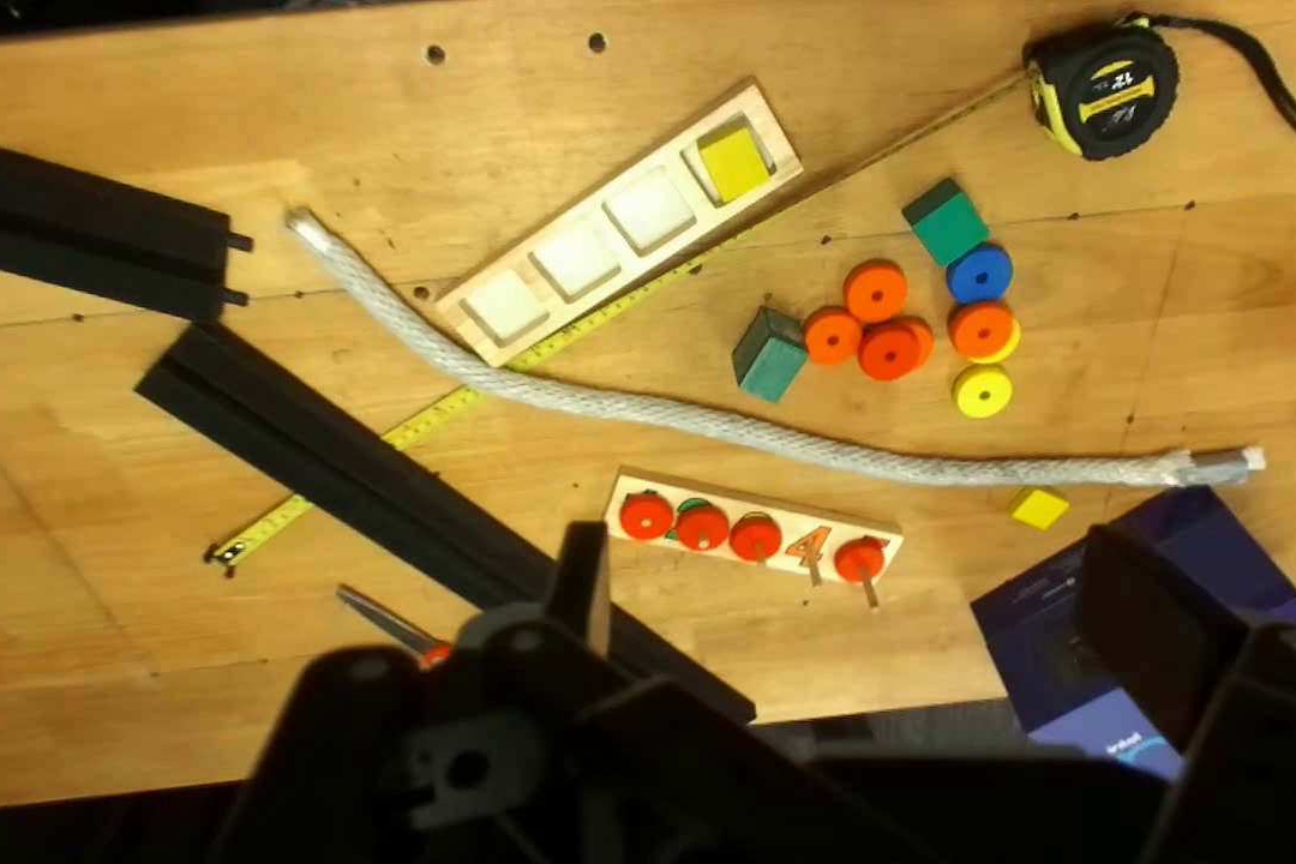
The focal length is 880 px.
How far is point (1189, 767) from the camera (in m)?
0.086
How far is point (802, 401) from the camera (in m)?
0.574
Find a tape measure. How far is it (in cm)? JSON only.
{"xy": [1107, 91], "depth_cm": 43.2}
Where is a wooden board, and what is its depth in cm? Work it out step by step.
Location: (612, 235)
Endpoints: (467, 343), (780, 125)
Apparent size = √((780 - 467)² + (343 - 125)²) = 381 px
True size ≈ 21.9 cm
Depth = focal length × true size / apparent size = 880 × 21.9 / 381 = 50.6 cm
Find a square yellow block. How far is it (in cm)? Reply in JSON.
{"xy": [735, 162], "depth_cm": 46.5}
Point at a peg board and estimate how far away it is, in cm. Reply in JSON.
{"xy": [797, 539], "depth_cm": 63.9}
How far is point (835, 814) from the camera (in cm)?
7.6
